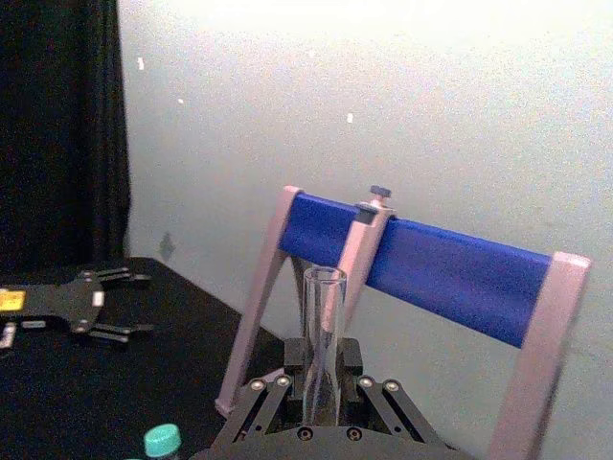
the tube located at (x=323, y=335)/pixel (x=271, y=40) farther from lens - pixel (x=271, y=40)
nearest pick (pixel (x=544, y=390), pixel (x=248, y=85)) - pixel (x=544, y=390)
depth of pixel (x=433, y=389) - 45.1 cm
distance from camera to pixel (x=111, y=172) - 93.2 cm
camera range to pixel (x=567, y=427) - 35.7 cm
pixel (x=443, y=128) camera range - 40.6 cm
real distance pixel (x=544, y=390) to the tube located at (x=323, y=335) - 19.5 cm
